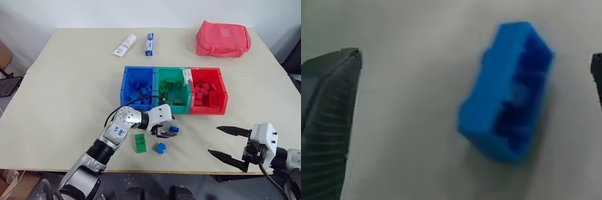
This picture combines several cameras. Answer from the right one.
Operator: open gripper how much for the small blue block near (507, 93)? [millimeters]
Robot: 18
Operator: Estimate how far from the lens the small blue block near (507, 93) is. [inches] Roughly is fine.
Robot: 4
